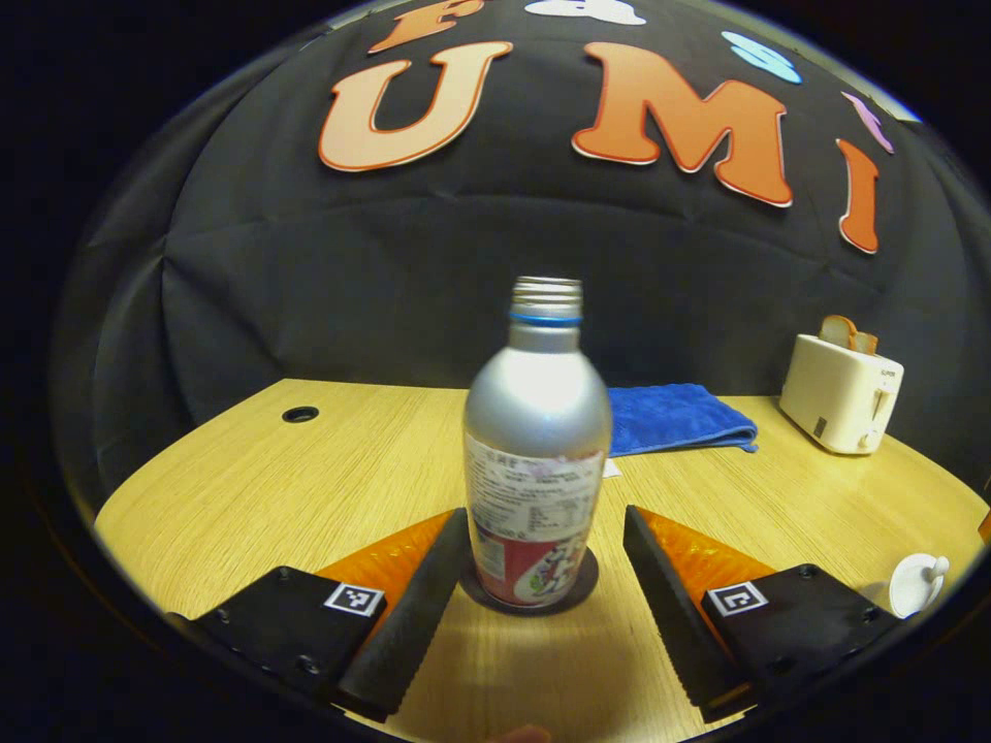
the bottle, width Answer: Roughly 0.051 meters.
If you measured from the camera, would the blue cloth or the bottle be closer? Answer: Closer: the bottle
